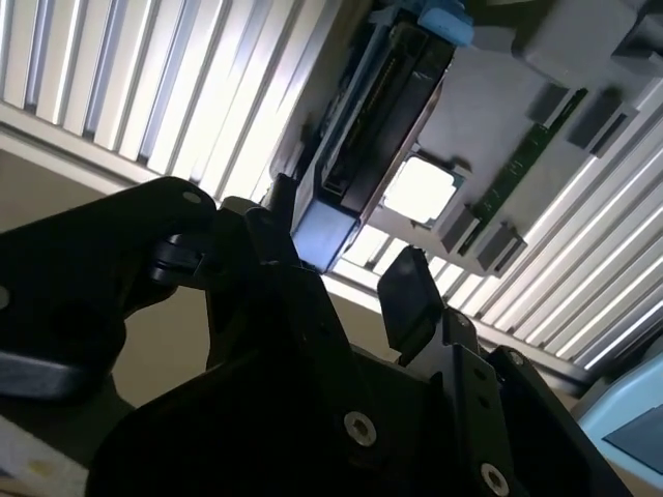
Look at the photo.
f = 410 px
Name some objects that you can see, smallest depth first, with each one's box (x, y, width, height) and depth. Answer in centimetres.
black rectangular module: [322, 16, 133, 197], 13.1 cm
light blue plastic object: [292, 199, 67, 74], 15.7 cm
green circuit board: [459, 89, 128, 166], 27.4 cm
light blue plastic object: [578, 353, 85, 137], 37.3 cm

